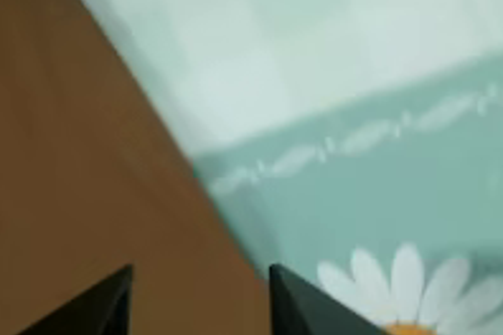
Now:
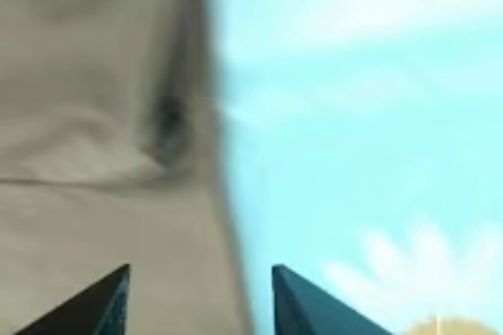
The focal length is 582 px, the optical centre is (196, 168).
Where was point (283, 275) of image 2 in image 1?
on the gripper
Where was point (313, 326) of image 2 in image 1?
on the gripper
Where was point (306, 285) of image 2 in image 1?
on the gripper
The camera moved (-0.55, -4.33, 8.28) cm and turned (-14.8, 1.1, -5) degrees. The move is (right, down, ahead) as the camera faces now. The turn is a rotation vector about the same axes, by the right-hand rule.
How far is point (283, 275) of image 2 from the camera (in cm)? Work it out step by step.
Match in image 1: it moves with the camera, so can't triangulate
Depth ≈ 18.5 cm
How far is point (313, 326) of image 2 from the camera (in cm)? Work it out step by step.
Match in image 1: it moves with the camera, so can't triangulate
Depth ≈ 15.1 cm
